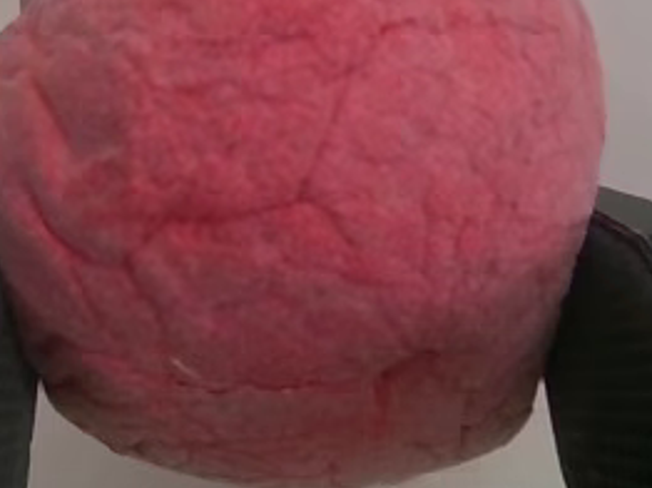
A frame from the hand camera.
How far off is pixel (x=257, y=68) from whoever took this picture?
[A] 69 mm
[B] 39 mm
[A] 69 mm
How far does pixel (x=277, y=11) lie from the point of view of this shot?
[A] 126 mm
[B] 70 mm
[C] 39 mm
[D] 227 mm
[B] 70 mm
Distance from camera to pixel (x=613, y=265): does it exceed 130 mm?
[A] Yes
[B] No
[B] No
Distance of pixel (x=240, y=404) from the lens?
[A] 149 mm
[B] 75 mm
[C] 38 mm
[D] 295 mm
[B] 75 mm
Determine whether pixel (x=270, y=379) is located at a distance greater than 50 mm from the camera.
[A] Yes
[B] No
[A] Yes
I need the actual distance from pixel (x=240, y=404) to pixel (x=277, y=11), not the on-screen one.
[A] 18 mm
[B] 29 mm
[B] 29 mm
